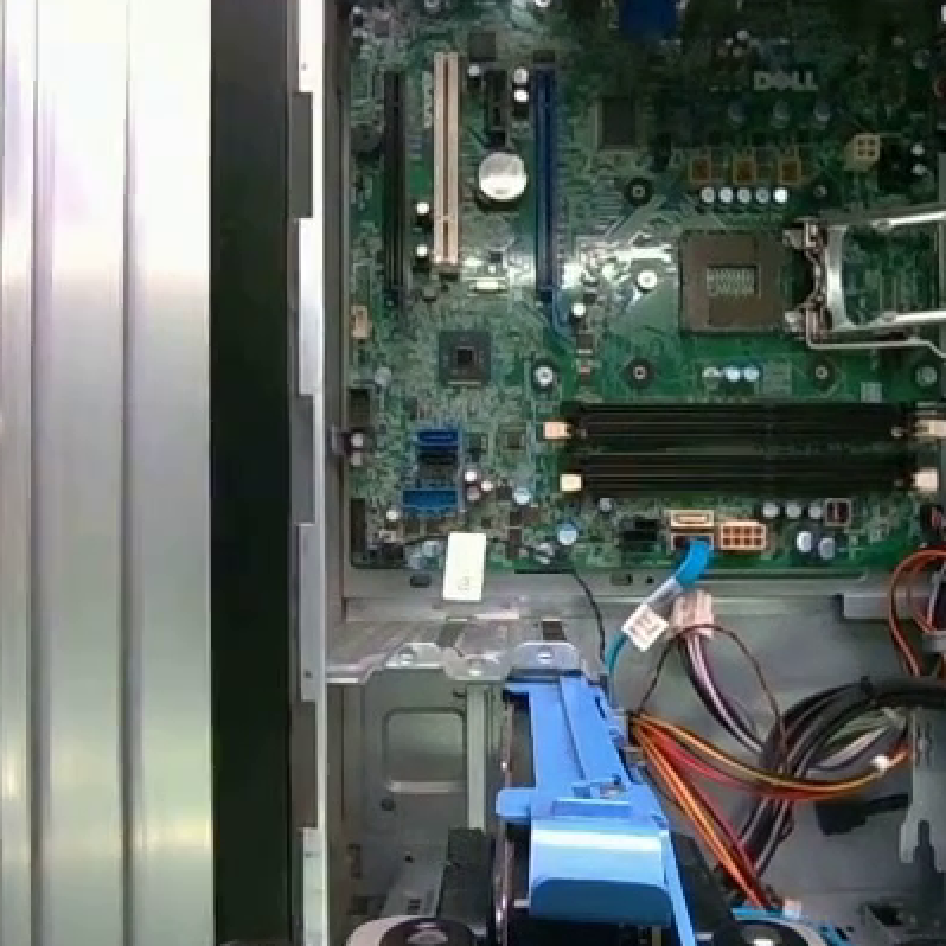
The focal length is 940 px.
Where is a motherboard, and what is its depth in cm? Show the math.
Location: (589, 385)
Endpoints: (639, 568), (647, 23)
Span in pixels = sqrt((647 - 639)^2 + (568 - 23)^2) = 545 px
Real span ≈ 22.4 cm
Distance from the camera = focal length * real span / span in pixels = 940 * 22.4 / 545 = 38.6 cm
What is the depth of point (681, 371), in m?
0.38
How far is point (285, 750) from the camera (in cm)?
22.7
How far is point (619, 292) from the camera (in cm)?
38.3
